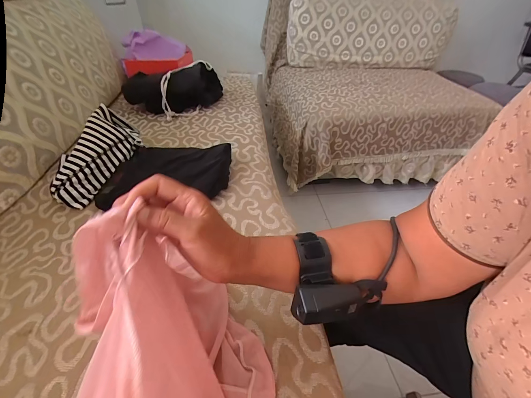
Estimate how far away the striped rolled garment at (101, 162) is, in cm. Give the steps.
Edge pixels: (120, 116), (57, 201)
Physical span ≈ 23.8 cm
Span in the image = √((120 - 57)² + (201 - 116)²) = 106 px
Focal length ≈ 260 px
Depth = focal length × physical span / span in the image = 260 × 23.8 / 106 = 58.4 cm
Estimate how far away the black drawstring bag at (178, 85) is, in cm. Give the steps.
Edge pixels: (126, 100), (220, 81)
Physical span ≈ 31.0 cm
Span in the image = √((220 - 126)² + (100 - 81)²) = 96 px
Depth = focal length × physical span / span in the image = 260 × 31.0 / 96 = 84.0 cm
